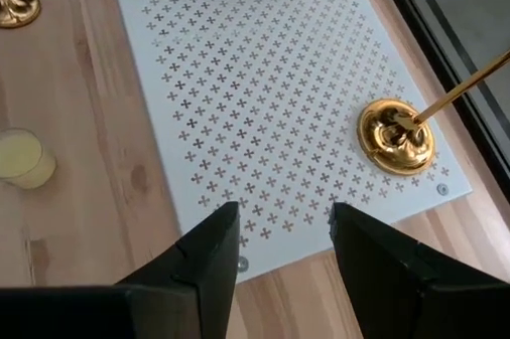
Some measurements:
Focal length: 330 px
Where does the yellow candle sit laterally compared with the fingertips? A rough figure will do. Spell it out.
Left by two hundred thirty-seven millimetres

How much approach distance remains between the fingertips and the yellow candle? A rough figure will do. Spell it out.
One hundred eighty-eight millimetres

